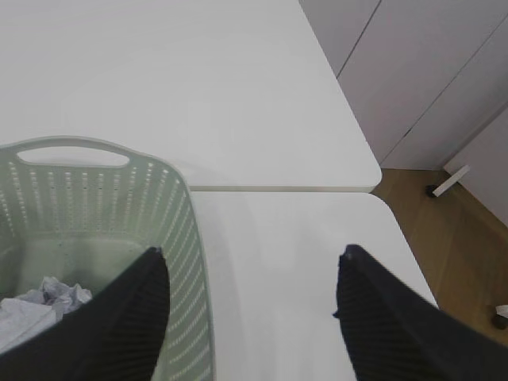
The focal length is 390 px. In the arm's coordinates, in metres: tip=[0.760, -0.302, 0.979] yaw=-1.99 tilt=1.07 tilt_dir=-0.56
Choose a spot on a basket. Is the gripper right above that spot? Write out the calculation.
Basket: at (178, 239)
Going straight down, the gripper lands at: (187, 357)
Offset right in the image ≈ -0.012 m
Offset up in the image ≈ 0.080 m
Image right, in the arm's axes = (cos(yaw), sin(yaw)) = (cos(-1.99), sin(-1.99)) = (-0.407, -0.913)
Image up, in the arm's axes = (-sin(yaw), cos(yaw)) = (0.913, -0.407)
Move = offset right * image right + offset up * image up = -0.012 * (-0.407, -0.913) + 0.080 * (0.913, -0.407) = (0.078, -0.022) m
Goal = tip + move = (0.760, -0.302) + (0.078, -0.022) = (0.838, -0.324) m
Distance to move = sqrt(0.078^2 + (-0.022)^2) = 0.081 m
Lined up (within 0.02 m)? 0.081 >= 0.02, so no
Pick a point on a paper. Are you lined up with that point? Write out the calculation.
Paper: at (40, 305)
Going straight down, the gripper lands at: (187, 357)
Offset right in the image ≈ -0.086 m
Offset up in the image ≈ 0.024 m
Image right, in the arm's axes = (cos(yaw), sin(yaw)) = (cos(-1.99), sin(-1.99)) = (-0.407, -0.913)
Image up, in the arm's axes = (-sin(yaw), cos(yaw)) = (0.913, -0.407)
Move = offset right * image right + offset up * image up = -0.086 * (-0.407, -0.913) + 0.024 * (0.913, -0.407) = (0.057, 0.069) m
Goal = tip + move = (0.760, -0.302) + (0.057, 0.069) = (0.817, -0.233) m
Distance to move = sqrt(0.057^2 + 0.069^2) = 0.089 m
Lined up (within 0.02 m)? 0.089 >= 0.02, so no
